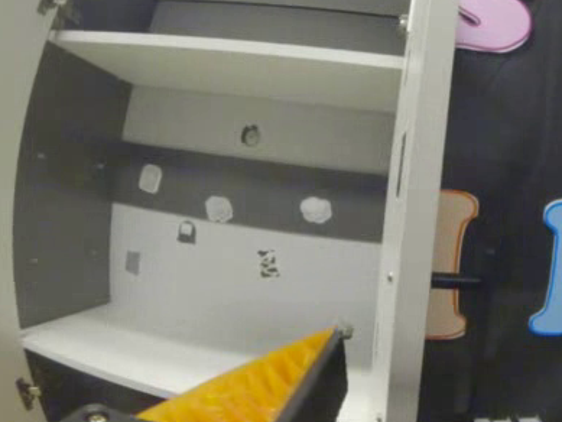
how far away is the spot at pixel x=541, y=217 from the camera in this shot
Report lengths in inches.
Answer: 27.8 inches
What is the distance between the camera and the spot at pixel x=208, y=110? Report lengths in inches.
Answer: 30.0 inches
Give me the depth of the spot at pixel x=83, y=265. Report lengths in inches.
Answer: 28.4 inches
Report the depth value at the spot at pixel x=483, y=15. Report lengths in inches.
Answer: 27.1 inches
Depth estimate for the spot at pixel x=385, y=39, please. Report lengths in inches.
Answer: 26.5 inches
